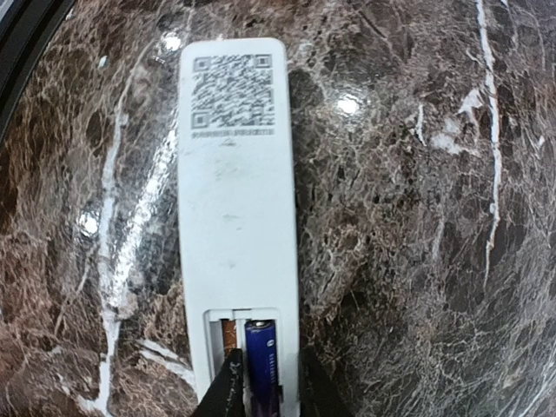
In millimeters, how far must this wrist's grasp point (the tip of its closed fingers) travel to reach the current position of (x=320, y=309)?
28

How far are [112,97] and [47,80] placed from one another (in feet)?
0.141

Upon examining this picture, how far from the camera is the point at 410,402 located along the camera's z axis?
11.0 centimetres

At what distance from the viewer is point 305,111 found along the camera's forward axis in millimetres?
109

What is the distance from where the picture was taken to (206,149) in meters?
0.087

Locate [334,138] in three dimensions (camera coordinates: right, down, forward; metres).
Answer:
(0.024, -0.027, 0.109)

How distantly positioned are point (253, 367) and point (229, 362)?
1.2cm

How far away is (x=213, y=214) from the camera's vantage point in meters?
0.087

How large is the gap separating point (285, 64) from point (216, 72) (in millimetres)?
22

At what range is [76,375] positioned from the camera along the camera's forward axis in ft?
0.344

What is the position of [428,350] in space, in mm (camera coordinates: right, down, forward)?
(71, 63, 110)

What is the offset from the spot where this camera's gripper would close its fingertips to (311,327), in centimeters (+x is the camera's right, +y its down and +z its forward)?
(1.6, -0.6, 1.5)

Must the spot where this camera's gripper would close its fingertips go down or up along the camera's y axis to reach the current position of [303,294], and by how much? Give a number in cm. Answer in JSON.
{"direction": "up", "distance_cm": 2.0}

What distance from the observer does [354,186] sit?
0.359ft

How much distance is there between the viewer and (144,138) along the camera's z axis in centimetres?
10.7

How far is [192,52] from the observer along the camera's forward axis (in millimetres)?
87

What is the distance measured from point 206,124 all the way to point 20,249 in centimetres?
10.8

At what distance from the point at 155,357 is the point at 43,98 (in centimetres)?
12.8

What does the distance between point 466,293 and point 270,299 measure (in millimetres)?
92

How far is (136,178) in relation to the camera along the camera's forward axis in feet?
0.350

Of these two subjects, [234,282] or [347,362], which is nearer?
[234,282]

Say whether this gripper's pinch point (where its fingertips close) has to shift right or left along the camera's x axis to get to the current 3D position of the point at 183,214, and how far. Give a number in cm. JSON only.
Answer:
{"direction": "left", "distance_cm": 2.6}

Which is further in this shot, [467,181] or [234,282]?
[467,181]

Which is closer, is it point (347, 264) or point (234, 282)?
point (234, 282)

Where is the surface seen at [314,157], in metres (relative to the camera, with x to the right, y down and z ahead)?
(0.017, -0.019, 0.109)
